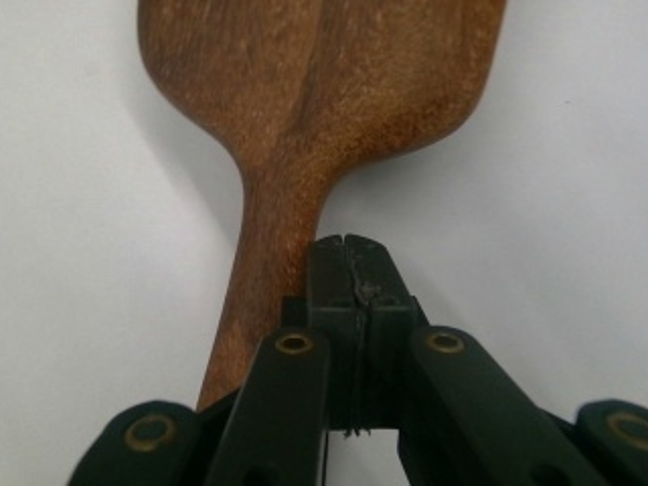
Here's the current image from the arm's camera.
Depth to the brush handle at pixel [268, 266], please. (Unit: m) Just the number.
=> 0.087
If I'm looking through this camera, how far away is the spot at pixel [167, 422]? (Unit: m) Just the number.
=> 0.055
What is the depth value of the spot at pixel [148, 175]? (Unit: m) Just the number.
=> 0.125
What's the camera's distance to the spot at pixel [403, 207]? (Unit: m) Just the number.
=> 0.125
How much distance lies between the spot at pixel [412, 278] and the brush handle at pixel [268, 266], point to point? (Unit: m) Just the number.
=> 0.050
